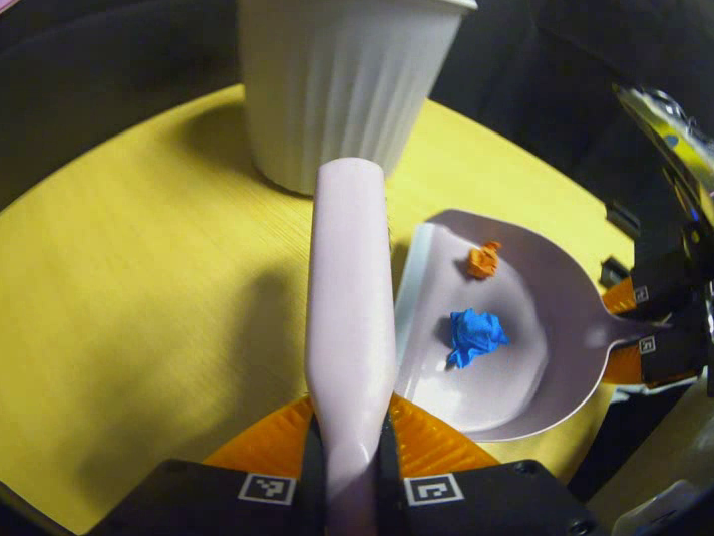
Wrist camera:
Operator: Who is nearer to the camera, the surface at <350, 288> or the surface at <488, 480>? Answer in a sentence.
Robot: In the depth comparison of the surface at <350, 288> and the surface at <488, 480>, the closer one is the surface at <488, 480>.
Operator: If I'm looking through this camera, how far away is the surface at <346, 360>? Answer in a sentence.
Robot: The surface at <346, 360> appears at a camera distance of 11.2 cm.
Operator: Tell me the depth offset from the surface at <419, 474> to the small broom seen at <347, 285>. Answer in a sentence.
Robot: Taking the surface at <419, 474> as the reference, the small broom seen at <347, 285> is farther away by 4.5 cm.
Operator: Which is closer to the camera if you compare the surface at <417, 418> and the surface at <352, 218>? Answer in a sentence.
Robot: The nearer to the camera, of the surface at <417, 418> and the surface at <352, 218>, is the surface at <417, 418>.
